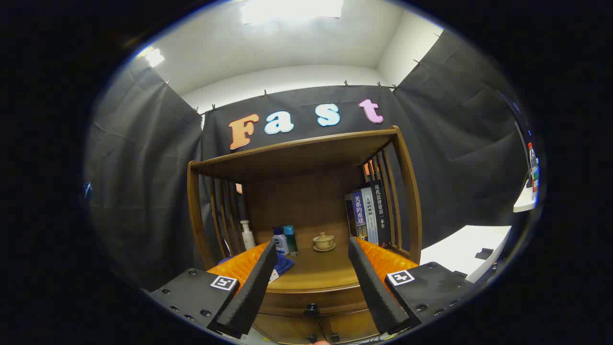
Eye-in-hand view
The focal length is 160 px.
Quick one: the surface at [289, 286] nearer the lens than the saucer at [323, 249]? Yes
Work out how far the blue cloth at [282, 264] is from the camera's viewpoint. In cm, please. Roughly 37.8 cm.
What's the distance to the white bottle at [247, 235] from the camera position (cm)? It's 54.6 cm away.
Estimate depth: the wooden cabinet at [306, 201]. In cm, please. Around 68.3 cm.
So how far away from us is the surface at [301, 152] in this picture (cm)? Close to 40.7 cm.
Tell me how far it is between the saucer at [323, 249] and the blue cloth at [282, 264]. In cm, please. It comes to 21.9 cm.
